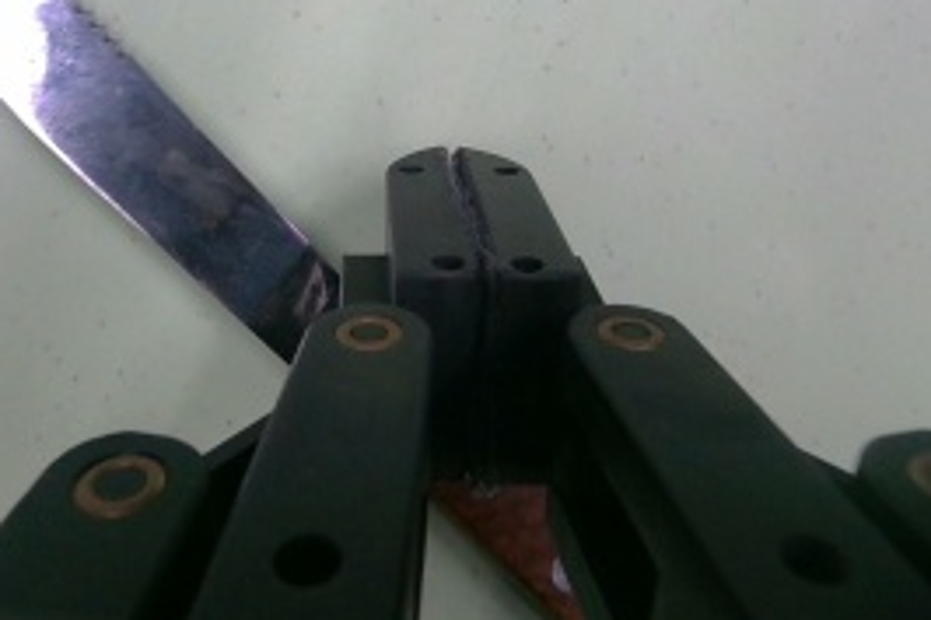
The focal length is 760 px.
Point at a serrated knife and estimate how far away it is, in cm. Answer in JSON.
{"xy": [78, 89], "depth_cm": 9.6}
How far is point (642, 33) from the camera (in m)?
0.11
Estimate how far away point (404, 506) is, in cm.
5.3
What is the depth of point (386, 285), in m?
0.08
